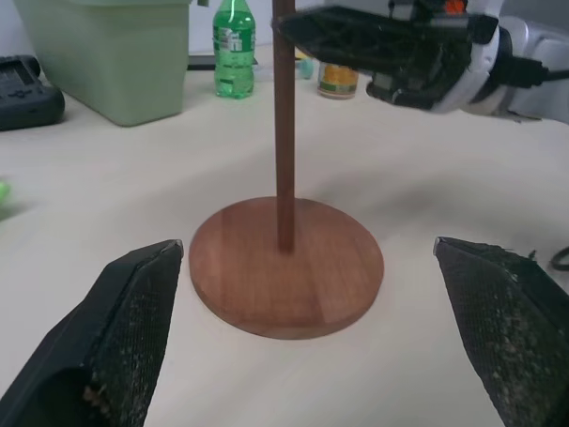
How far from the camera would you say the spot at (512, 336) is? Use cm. 7 centimetres
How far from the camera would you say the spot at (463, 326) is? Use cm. 9 centimetres
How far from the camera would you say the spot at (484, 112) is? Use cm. 24 centimetres
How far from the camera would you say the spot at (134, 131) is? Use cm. 45 centimetres
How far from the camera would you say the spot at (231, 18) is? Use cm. 51 centimetres
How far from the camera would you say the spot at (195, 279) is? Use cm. 24 centimetres
